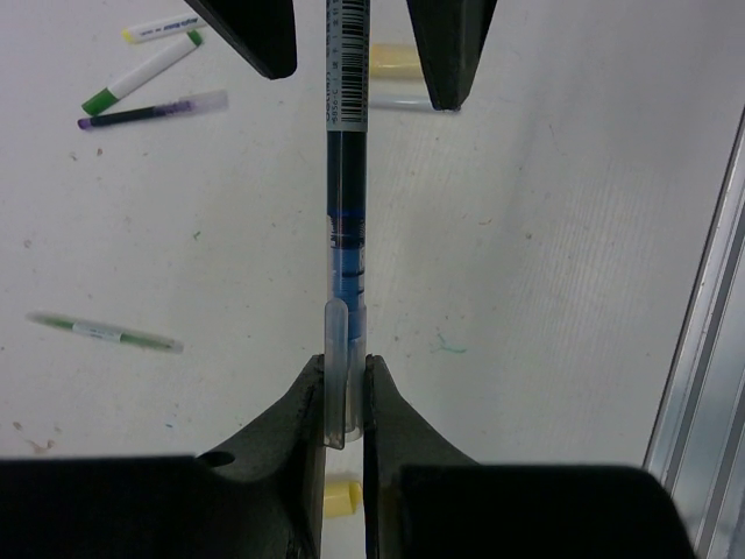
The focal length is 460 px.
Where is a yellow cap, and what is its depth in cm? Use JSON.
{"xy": [342, 495], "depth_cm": 32.8}
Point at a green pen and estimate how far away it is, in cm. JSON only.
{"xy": [89, 328], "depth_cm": 39.0}
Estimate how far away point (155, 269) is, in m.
0.39
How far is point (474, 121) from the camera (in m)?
0.34
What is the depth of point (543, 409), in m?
0.32
